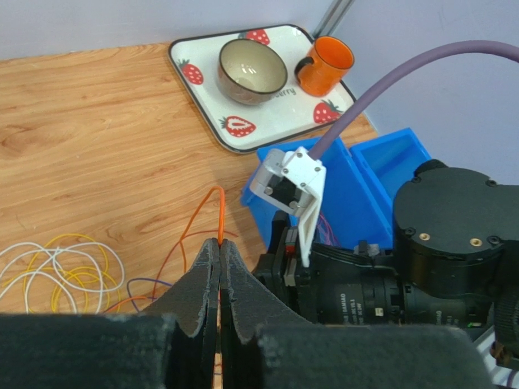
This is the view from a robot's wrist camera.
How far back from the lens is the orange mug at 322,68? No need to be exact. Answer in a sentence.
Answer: Relative to the camera, the orange mug at 322,68 sits at a depth of 689 millimetres.
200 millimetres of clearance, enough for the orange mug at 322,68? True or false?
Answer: true
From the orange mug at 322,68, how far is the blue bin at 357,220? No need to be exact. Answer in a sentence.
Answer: The straight-line distance between the orange mug at 322,68 and the blue bin at 357,220 is 311 millimetres.
